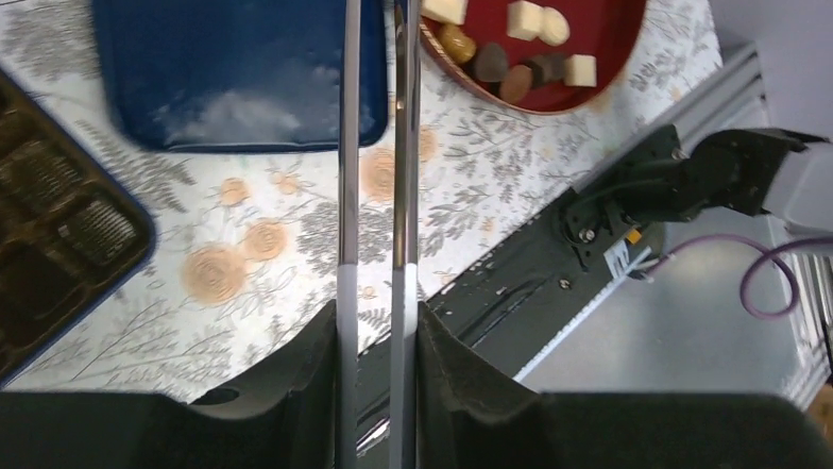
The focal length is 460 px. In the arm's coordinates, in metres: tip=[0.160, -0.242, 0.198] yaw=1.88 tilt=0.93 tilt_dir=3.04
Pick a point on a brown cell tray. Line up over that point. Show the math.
Brown cell tray: pixel (52, 261)
Where the gripper would land: (252, 264)
Offset right in the picture ≈ -0.113 m
Offset up in the picture ≈ 0.007 m
Picture right, in the arm's axes = (cos(yaw), sin(yaw)) = (cos(1.88), sin(1.88)) = (-0.304, 0.953)
Picture up, in the arm's axes = (-sin(yaw), cos(yaw)) = (-0.953, -0.304)
Move = offset right * picture right + offset up * picture up = -0.113 * (-0.304, 0.953) + 0.007 * (-0.953, -0.304) = (0.028, -0.110) m
Target = tip + move = (0.160, -0.242) + (0.028, -0.110) = (0.188, -0.352) m
Distance to move = sqrt(0.028^2 + (-0.110)^2) = 0.114 m
Already lined up (within 0.02 m)? 0.114 >= 0.02, so no
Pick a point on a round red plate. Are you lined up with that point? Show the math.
Round red plate: pixel (602, 13)
Where the gripper would land: (252, 264)
Offset right in the picture ≈ 0.335 m
Offset up in the picture ≈ 0.238 m
Picture right, in the arm's axes = (cos(yaw), sin(yaw)) = (cos(1.88), sin(1.88)) = (-0.304, 0.953)
Picture up, in the arm's axes = (-sin(yaw), cos(yaw)) = (-0.953, -0.304)
Move = offset right * picture right + offset up * picture up = 0.335 * (-0.304, 0.953) + 0.238 * (-0.953, -0.304) = (-0.329, 0.247) m
Target = tip + move = (0.160, -0.242) + (-0.329, 0.247) = (-0.169, 0.005) m
Distance to move = sqrt((-0.329)^2 + 0.247^2) = 0.411 m
Lined up (within 0.02 m)? 0.411 >= 0.02, so no
